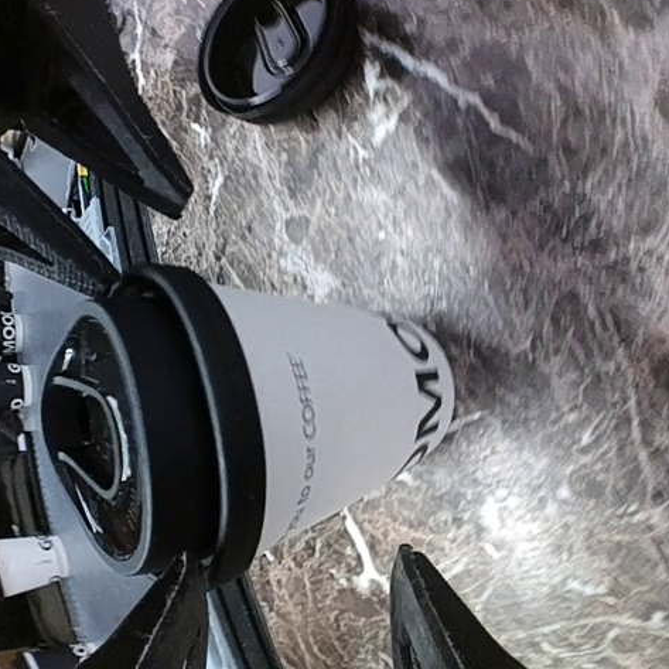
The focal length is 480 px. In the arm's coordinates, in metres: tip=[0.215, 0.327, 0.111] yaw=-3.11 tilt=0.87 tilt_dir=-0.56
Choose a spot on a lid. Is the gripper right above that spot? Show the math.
Lid: pixel (277, 47)
Going straight down, the gripper lands at: (491, 470)
Error right in the image ≈ -0.093 m
Error up in the image ≈ 0.193 m
Image right, in the arm's axes = (cos(yaw), sin(yaw)) = (cos(-3.11), sin(-3.11)) = (-1.000, -0.032)
Image up, in the arm's axes = (-sin(yaw), cos(yaw)) = (0.032, -1.000)
Move = error right · image right + error up · image up = -0.093 · (-1.000, -0.032) + 0.193 · (0.032, -1.000) = (0.099, -0.190) m
Goal = tip + move = (0.215, 0.327) + (0.099, -0.190) = (0.314, 0.137) m
Distance to move = √(0.099² + (-0.190)²) = 0.214 m
Lined up (within 0.02 m)? 0.214 ≥ 0.02, so no
